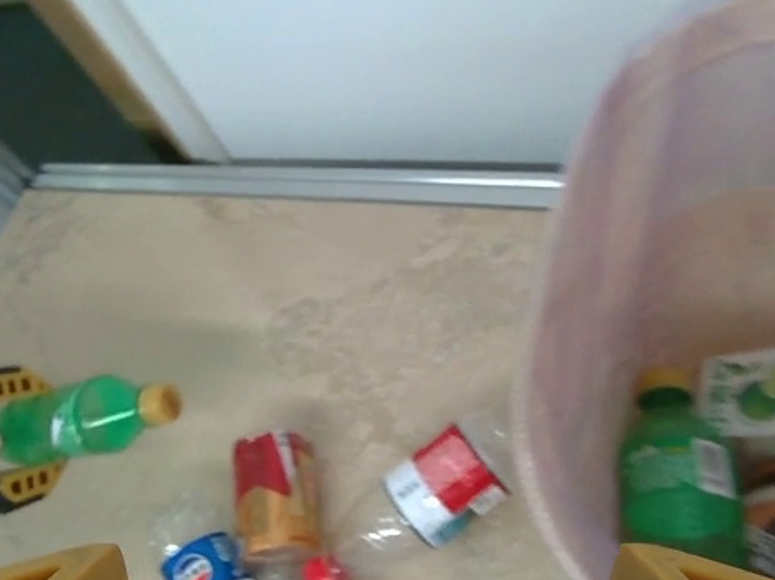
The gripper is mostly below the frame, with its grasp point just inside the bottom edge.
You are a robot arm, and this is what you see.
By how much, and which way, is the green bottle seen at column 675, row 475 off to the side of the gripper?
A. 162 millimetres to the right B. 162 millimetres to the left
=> A
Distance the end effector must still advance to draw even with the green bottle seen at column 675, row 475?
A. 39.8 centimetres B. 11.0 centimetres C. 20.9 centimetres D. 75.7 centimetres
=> C
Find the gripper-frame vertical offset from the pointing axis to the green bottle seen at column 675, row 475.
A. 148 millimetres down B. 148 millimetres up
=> A
